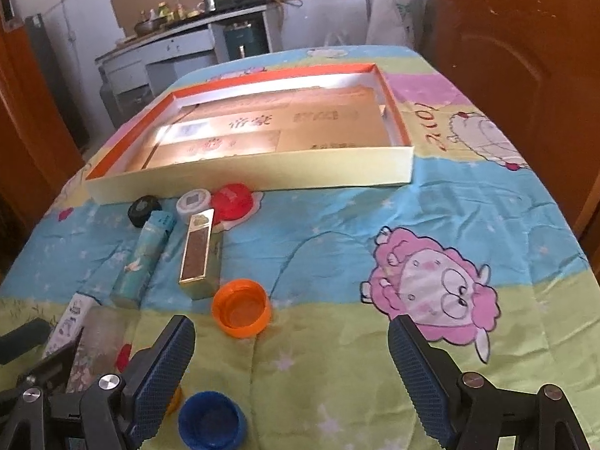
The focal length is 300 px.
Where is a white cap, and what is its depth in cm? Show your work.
Pixel: (195, 200)
Edge pixels: (177, 214), (209, 192)
Apparent size = sqrt((209 - 177)^2 + (214 - 192)^2) = 39 px
Real size ≈ 3.0 cm
Depth = focal length * real size / apparent size = 300 * 3.0 / 39 = 23.1 cm
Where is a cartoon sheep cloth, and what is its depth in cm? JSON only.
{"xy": [422, 279], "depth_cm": 15.7}
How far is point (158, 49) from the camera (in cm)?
143.9
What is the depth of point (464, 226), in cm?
17.8
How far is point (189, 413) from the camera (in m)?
0.115
